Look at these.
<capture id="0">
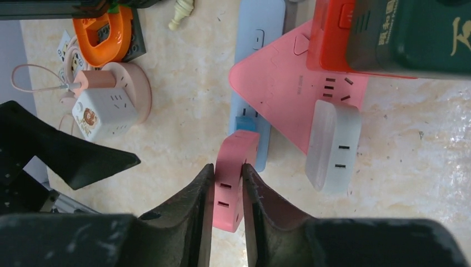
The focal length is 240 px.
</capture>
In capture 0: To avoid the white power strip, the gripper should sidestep left.
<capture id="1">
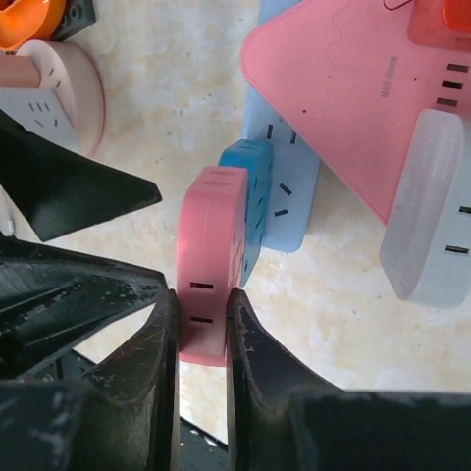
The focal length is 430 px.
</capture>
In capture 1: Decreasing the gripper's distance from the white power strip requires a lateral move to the right.
